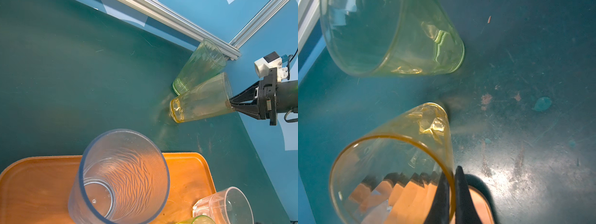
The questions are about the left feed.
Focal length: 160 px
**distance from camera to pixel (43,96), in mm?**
284 mm

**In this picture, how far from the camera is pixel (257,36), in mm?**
673 mm

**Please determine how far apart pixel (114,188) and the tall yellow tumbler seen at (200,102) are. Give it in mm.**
256 mm

